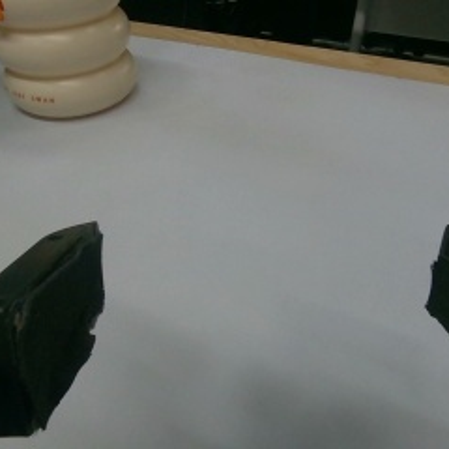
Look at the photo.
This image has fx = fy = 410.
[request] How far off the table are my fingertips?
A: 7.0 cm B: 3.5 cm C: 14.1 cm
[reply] A
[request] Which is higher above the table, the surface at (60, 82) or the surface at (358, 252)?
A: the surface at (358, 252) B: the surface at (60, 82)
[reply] B
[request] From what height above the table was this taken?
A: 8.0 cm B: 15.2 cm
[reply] B
